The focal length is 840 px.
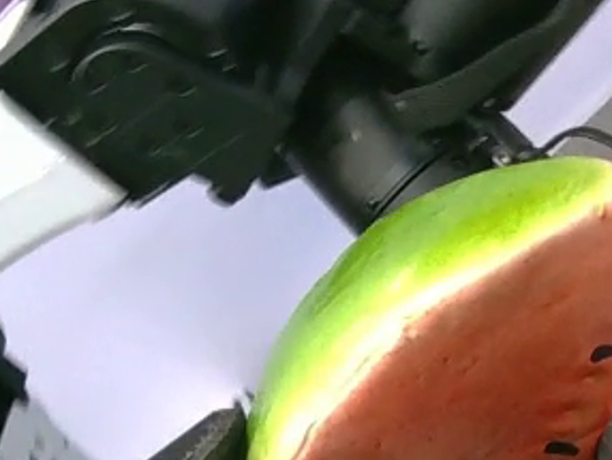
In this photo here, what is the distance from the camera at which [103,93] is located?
24.4 cm

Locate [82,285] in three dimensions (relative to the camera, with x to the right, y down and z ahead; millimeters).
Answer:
(-203, 54, 814)

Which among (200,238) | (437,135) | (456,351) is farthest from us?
(200,238)

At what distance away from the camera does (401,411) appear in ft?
0.375

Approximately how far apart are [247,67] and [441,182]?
0.066 m

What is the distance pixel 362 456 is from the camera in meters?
0.115

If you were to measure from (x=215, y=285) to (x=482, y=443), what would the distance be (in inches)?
29.04

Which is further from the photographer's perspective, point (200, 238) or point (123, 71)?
point (200, 238)

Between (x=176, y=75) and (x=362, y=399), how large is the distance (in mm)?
145

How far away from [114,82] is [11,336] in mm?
632

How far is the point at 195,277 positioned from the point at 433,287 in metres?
0.737

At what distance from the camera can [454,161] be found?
25.8 centimetres

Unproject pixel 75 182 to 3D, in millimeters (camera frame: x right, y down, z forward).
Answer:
(-69, -13, 272)

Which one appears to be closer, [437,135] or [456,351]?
[456,351]

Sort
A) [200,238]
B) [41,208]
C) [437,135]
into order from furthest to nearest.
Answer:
[200,238] → [41,208] → [437,135]

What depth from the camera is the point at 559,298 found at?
11.4 centimetres

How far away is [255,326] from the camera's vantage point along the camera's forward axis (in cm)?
87.7

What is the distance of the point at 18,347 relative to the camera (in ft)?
2.703

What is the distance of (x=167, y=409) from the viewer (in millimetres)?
895

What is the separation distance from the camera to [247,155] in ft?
0.834

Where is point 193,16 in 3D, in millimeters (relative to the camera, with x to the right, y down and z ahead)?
(-28, -54, 231)

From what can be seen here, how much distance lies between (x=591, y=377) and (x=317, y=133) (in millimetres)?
159

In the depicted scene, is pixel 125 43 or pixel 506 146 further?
pixel 506 146
